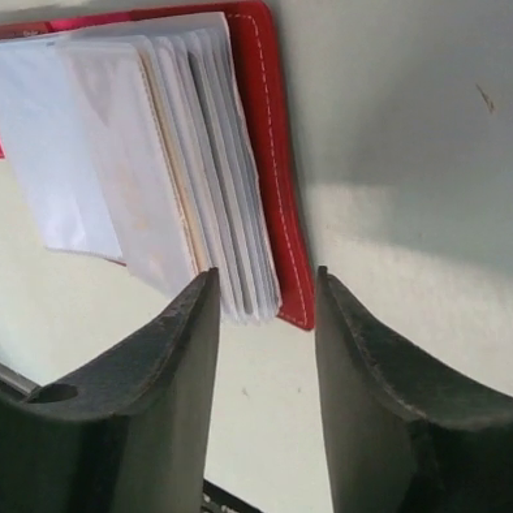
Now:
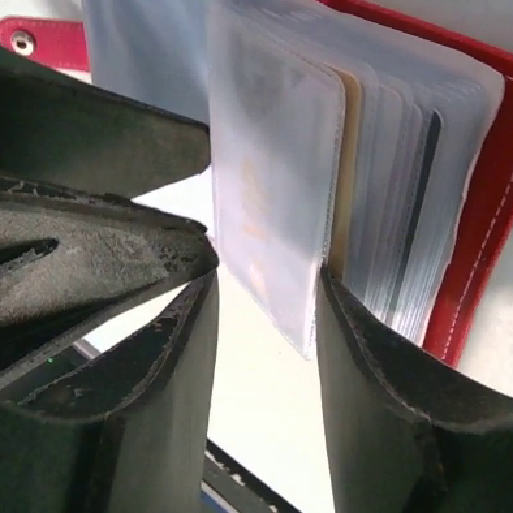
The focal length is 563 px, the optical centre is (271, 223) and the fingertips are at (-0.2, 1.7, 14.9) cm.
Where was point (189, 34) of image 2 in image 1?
[55, 81]
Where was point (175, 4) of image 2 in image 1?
[41, 62]
